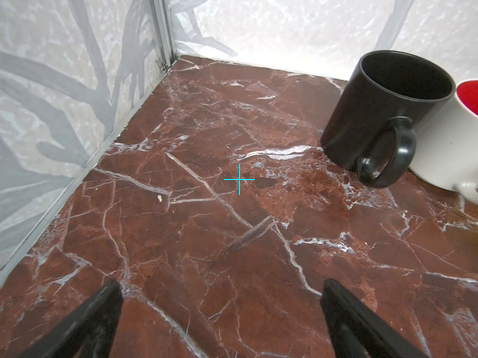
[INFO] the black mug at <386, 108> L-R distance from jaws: Right 0.151 meters.
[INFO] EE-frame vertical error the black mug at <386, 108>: Up 0.054 meters.
